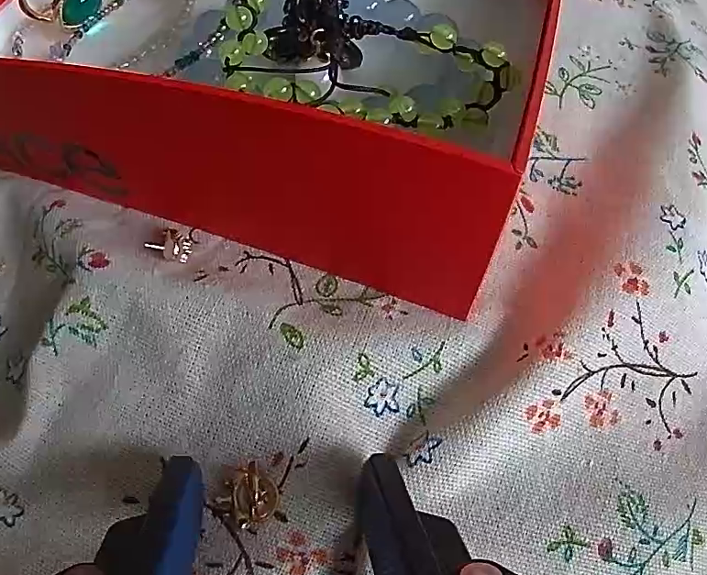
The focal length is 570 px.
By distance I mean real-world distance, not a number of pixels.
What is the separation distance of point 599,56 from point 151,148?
17.5cm

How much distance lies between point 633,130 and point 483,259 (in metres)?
0.108

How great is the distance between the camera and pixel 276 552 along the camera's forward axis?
111mm

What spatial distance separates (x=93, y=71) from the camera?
107mm

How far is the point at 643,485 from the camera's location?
12.3 cm

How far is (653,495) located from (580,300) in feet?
0.175

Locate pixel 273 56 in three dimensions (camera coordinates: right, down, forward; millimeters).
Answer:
(-16, -51, 117)

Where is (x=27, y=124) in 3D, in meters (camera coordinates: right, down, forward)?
(-0.088, -0.047, 0.133)

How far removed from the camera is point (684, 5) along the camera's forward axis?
0.255m

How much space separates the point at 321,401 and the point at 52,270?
8.2 centimetres

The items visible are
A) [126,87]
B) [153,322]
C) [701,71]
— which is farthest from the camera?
[701,71]

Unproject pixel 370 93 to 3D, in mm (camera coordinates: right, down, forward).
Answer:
(4, -41, 116)

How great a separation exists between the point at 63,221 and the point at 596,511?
16.0 centimetres

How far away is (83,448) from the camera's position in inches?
4.66

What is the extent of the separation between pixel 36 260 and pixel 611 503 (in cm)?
16.7

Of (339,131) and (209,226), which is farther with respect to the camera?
(209,226)

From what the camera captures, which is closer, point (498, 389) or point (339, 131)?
point (339, 131)

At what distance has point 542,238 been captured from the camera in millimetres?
158

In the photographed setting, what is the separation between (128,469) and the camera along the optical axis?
0.386ft

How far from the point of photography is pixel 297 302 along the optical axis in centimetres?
14.0

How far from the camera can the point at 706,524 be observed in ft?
0.387

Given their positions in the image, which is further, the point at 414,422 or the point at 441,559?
the point at 414,422

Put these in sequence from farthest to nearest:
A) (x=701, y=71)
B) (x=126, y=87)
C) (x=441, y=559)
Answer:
(x=701, y=71) → (x=126, y=87) → (x=441, y=559)
